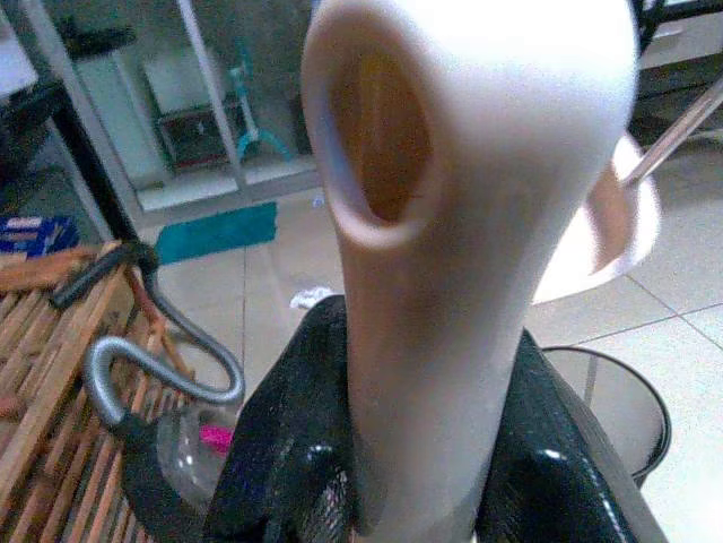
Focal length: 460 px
Say the depth of the surface at <348, 429>. In m, please. Format: JSON
Answer:
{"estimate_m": 0.060}
Say the depth of the surface at <214, 386>. In m, please. Format: JSON
Answer:
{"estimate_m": 1.008}
Say the depth of the surface at <381, 438>. In m, please. Format: JSON
Answer:
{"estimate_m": 0.059}
Say the depth of the surface at <70, 344>. In m, please. Format: JSON
Answer:
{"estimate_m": 0.614}
Say the depth of the surface at <33, 523>. In m, please. Format: JSON
Answer:
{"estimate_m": 0.603}
